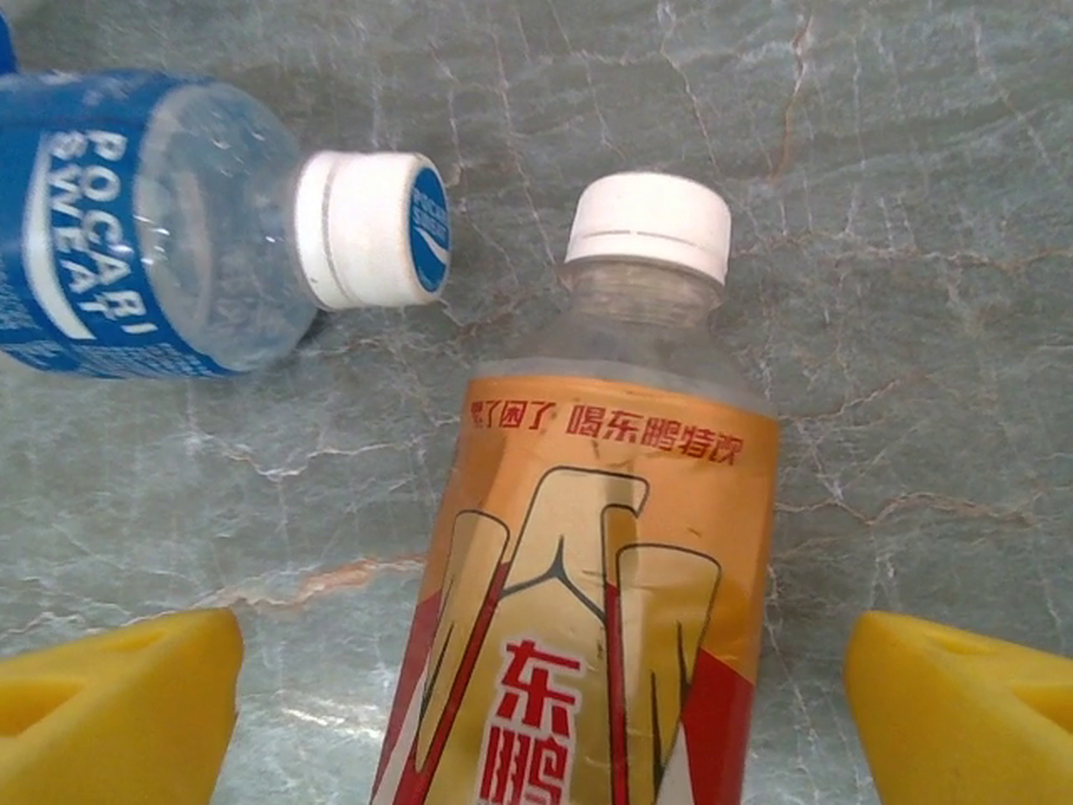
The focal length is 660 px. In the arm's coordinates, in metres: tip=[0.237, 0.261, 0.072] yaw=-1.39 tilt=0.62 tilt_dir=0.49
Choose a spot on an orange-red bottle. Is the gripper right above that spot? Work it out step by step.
Orange-red bottle: at (589, 571)
Spot straight below the gripper: (546, 643)
Gap right in the image ≈ 0.007 m
Gap up in the image ≈ 0.011 m
Image right, in the arm's axes = (cos(yaw), sin(yaw)) = (cos(-1.39), sin(-1.39)) = (0.180, -0.984)
Image up, in the arm's axes = (-sin(yaw), cos(yaw)) = (0.984, 0.180)
Move = gap right × image right + gap up × image up = 0.007 × (0.180, -0.984) + 0.011 × (0.984, 0.180) = (0.012, -0.005) m
Goal = tip + move = (0.237, 0.261) + (0.012, -0.005) = (0.249, 0.256) m
Distance to move = √(0.012² + (-0.005)²) = 0.013 m
Lined up (within 0.02 m)? 0.013 < 0.02, so yes
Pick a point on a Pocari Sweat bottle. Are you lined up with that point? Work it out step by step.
Pocari Sweat bottle: at (141, 227)
Spot straight below the gripper: (546, 643)
Gap right in the image ≈ -0.069 m
Gap up in the image ≈ 0.067 m
Image right, in the arm's axes = (cos(yaw), sin(yaw)) = (cos(-1.39), sin(-1.39)) = (0.180, -0.984)
Image up, in the arm's axes = (-sin(yaw), cos(yaw)) = (0.984, 0.180)
Move = gap right × image right + gap up × image up = -0.069 × (0.180, -0.984) + 0.067 × (0.984, 0.180) = (0.054, 0.080) m
Goal = tip + move = (0.237, 0.261) + (0.054, 0.080) = (0.291, 0.341) m
Distance to move = √(0.054² + 0.080²) = 0.097 m
Lined up (within 0.02 m)? 0.097 ≥ 0.02, so no
